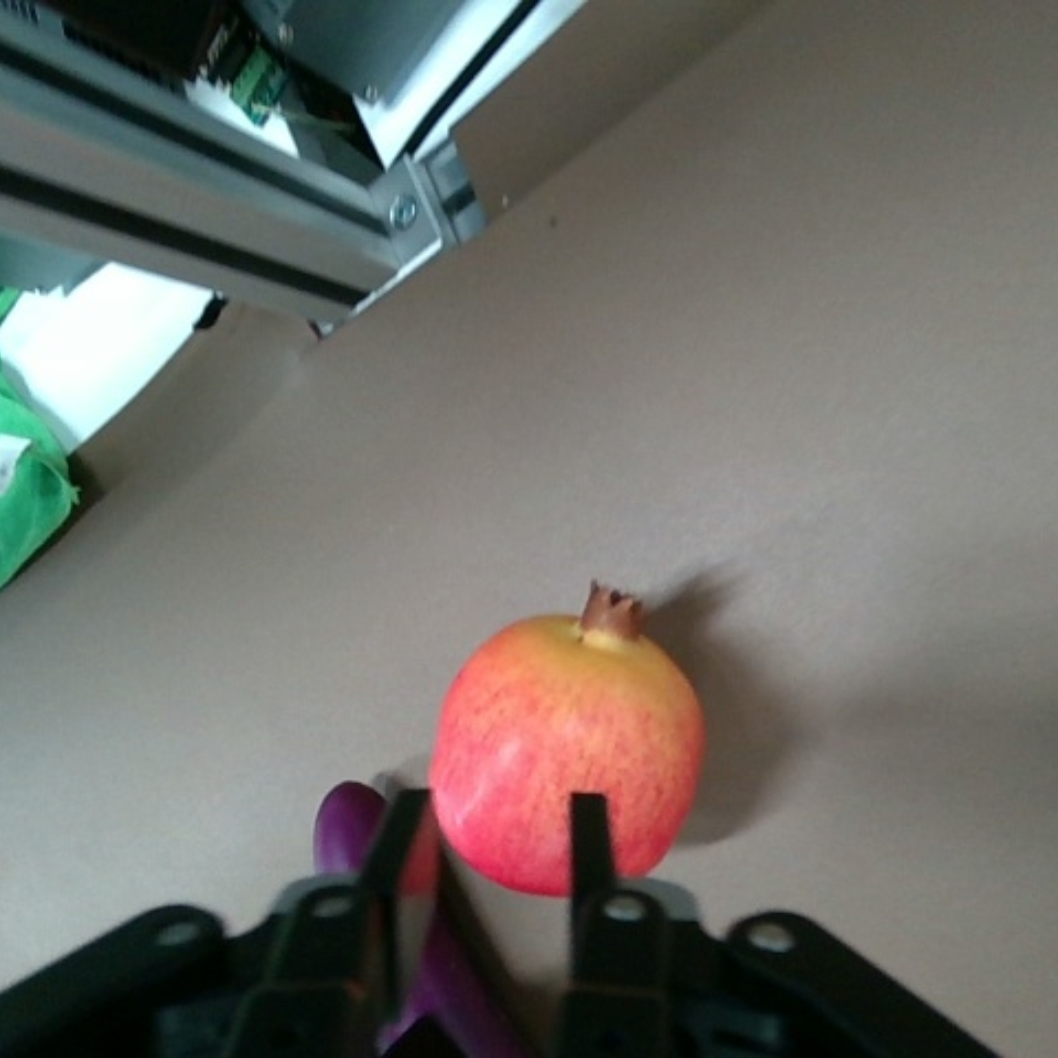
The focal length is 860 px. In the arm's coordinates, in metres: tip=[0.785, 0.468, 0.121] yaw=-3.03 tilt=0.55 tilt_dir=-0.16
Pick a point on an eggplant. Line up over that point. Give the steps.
Eggplant: at (452, 992)
Where the gripper would land: (613, 783)
Gap right in the image ≈ -0.077 m
Gap up in the image ≈ -0.087 m
Image right, in the arm's axes = (cos(yaw), sin(yaw)) = (cos(-3.03), sin(-3.03)) = (-0.994, -0.111)
Image up, in the arm's axes = (-sin(yaw), cos(yaw)) = (0.111, -0.994)
Move = gap right × image right + gap up × image up = -0.077 × (-0.994, -0.111) + (-0.087) × (0.111, -0.994) = (0.067, 0.095) m
Goal = tip + move = (0.785, 0.468) + (0.067, 0.095) = (0.852, 0.563) m
Distance to move = √(0.067² + 0.095²) = 0.116 m
Already lined up (within 0.02 m)? 0.116 ≥ 0.02, so no
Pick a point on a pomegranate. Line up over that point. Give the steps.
Pomegranate: at (565, 706)
Where the gripper would land: (613, 783)
Gap right in the image ≈ -0.010 m
Gap up in the image ≈ 0.018 m
Image right, in the arm's axes = (cos(yaw), sin(yaw)) = (cos(-3.03), sin(-3.03)) = (-0.994, -0.111)
Image up, in the arm's axes = (-sin(yaw), cos(yaw)) = (0.111, -0.994)
Move = gap right × image right + gap up × image up = -0.010 × (-0.994, -0.111) + 0.018 × (0.111, -0.994) = (0.012, -0.017) m
Goal = tip + move = (0.785, 0.468) + (0.012, -0.017) = (0.797, 0.451) m
Distance to move = √(0.012² + (-0.017)²) = 0.021 m
Already lined up (within 0.02 m)? 0.021 ≥ 0.02, so no
